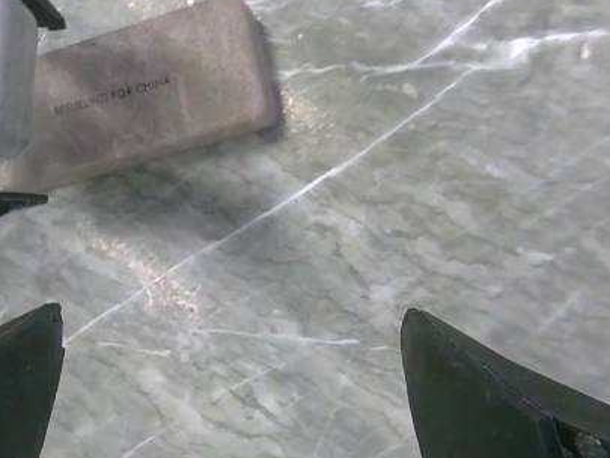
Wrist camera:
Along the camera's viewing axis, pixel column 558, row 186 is 30.5 cm out.
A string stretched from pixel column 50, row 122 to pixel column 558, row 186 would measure 26.5 cm.
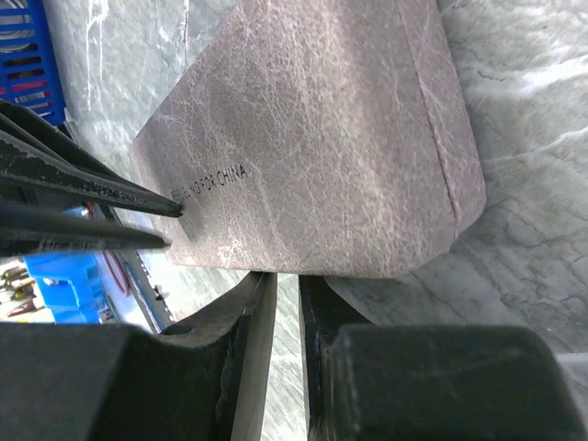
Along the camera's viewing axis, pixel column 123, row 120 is 28.9 cm out.
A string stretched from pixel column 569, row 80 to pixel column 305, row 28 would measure 4.9 cm.
